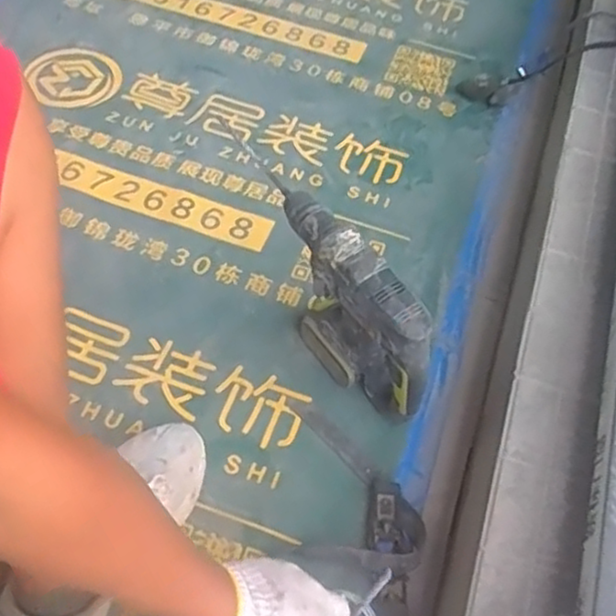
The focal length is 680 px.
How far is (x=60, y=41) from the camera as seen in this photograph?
48.43 inches

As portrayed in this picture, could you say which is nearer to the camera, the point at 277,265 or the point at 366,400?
the point at 366,400

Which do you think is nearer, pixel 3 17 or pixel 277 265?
pixel 277 265

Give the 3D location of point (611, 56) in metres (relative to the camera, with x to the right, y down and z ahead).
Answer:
(0.465, -0.385, 1.042)

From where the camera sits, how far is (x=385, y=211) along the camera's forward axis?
1.061 meters

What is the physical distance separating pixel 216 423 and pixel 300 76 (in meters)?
0.671

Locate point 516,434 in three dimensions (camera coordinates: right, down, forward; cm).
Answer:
(22.0, 13.3, 71.5)

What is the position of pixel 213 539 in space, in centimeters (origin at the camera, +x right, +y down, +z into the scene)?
(-10.9, 26.6, 78.0)

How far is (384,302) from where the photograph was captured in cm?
73.5

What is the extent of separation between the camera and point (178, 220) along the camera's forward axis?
3.368 feet

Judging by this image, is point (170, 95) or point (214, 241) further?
point (170, 95)

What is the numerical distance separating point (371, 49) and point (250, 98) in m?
0.257

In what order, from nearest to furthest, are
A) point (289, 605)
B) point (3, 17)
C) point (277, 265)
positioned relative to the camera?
point (289, 605), point (277, 265), point (3, 17)

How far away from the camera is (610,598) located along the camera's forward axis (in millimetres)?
563

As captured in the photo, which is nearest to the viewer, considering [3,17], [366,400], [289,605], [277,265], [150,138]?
[289,605]

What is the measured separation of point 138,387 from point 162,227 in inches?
10.43

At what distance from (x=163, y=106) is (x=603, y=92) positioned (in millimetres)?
696

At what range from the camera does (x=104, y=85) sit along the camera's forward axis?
46.09 inches

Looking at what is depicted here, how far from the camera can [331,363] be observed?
88.2 cm

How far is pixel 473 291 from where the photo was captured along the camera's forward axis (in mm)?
984

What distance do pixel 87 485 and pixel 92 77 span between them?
100.0 centimetres

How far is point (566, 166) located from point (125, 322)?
0.641 metres

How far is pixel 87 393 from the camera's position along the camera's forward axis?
34.05 inches
